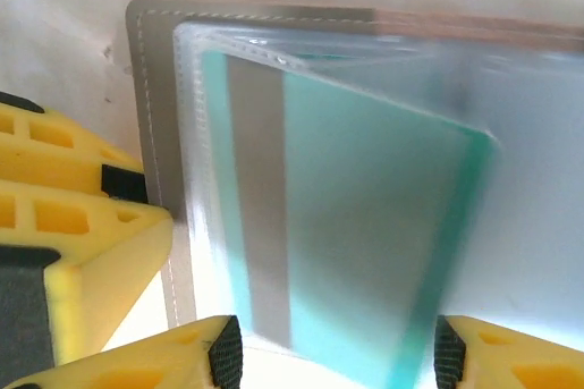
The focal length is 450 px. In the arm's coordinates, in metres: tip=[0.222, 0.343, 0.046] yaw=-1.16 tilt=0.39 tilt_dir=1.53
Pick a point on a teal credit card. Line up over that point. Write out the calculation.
Teal credit card: at (347, 199)
Where the gripper would land: (369, 283)
Error right in the picture ≈ -0.005 m
Error up in the picture ≈ 0.023 m
Picture right, in the arm's axes = (cos(yaw), sin(yaw)) = (cos(-1.16), sin(-1.16)) = (0.399, -0.917)
Picture up, in the arm's axes = (-sin(yaw), cos(yaw)) = (0.917, 0.399)
Move = error right × picture right + error up × picture up = -0.005 × (0.399, -0.917) + 0.023 × (0.917, 0.399) = (0.019, 0.014) m
Target = tip + move = (0.222, 0.343) + (0.019, 0.014) = (0.241, 0.357) m
Distance to move = √(0.019² + 0.014²) = 0.024 m
Already lined up (within 0.02 m)? 0.024 ≥ 0.02, so no
